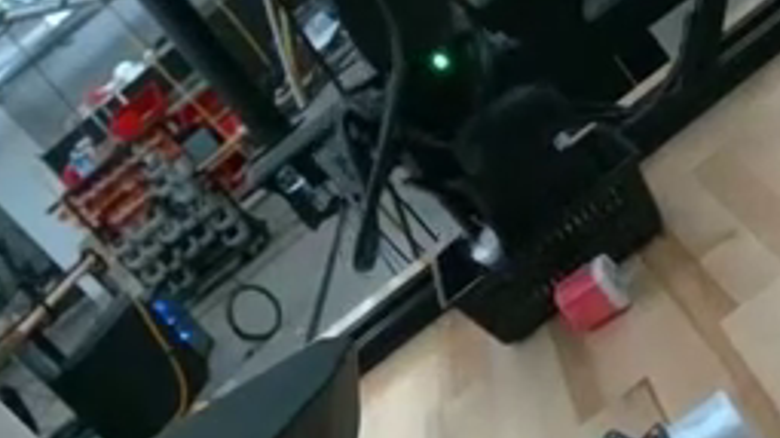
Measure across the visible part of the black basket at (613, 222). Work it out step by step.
Actual size ≈ 14.1 cm
Edge pixels: (468, 317), (640, 169)
Size in pixels = √((640 − 468)² + (317 − 169)²) = 227 px
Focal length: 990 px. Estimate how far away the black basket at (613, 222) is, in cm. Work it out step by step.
Distance = focal length × actual size / size in pixels = 990 × 14.1 / 227 = 61.5 cm
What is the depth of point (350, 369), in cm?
10.7
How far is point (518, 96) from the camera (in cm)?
56.1
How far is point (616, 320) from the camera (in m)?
0.57
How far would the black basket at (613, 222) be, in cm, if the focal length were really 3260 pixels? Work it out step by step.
Distance = focal length × actual size / size in pixels = 3260 × 14.1 / 227 = 202.5 cm
